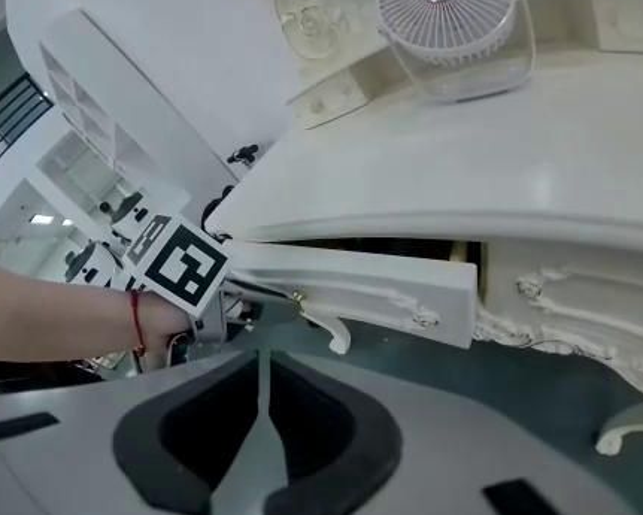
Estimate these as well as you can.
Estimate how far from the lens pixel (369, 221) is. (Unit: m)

0.195 m

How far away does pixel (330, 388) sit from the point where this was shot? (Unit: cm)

7.5 cm

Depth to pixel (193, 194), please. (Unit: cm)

92.3 cm

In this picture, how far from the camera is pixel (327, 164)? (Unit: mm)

299 mm

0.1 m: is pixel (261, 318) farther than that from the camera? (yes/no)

yes

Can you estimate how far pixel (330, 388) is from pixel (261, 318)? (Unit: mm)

172 mm

